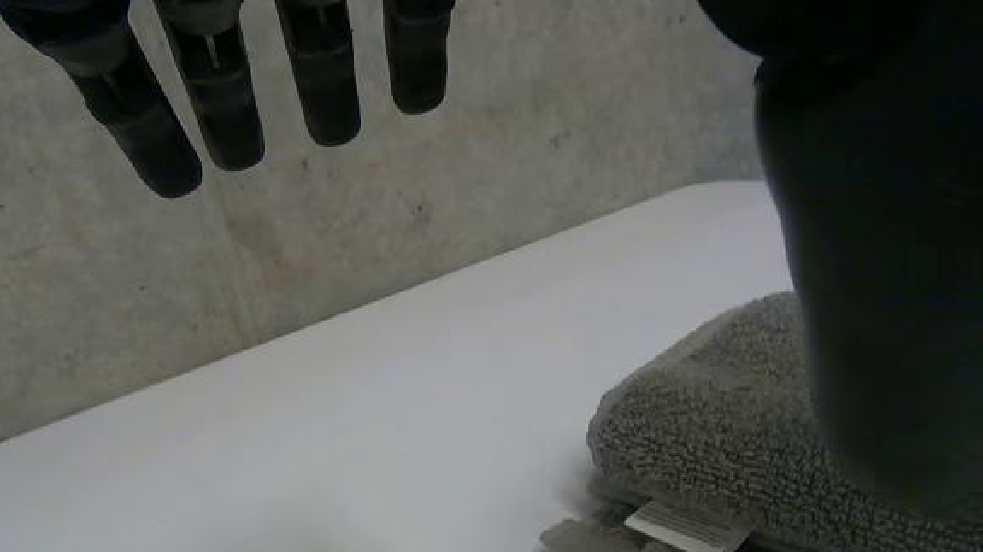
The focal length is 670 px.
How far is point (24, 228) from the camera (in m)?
0.537
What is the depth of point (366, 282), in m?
0.706
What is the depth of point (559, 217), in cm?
81.7
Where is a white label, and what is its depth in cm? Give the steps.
Pixel: (689, 530)
Opposite edges: (680, 548), (693, 509)
Span in the image = sqrt((693 - 680)**2 + (548 - 509)**2) = 41 px
Real span ~ 1.6 cm
Distance = focal length * real span / span in the image = 670 * 1.6 / 41 = 26.1 cm
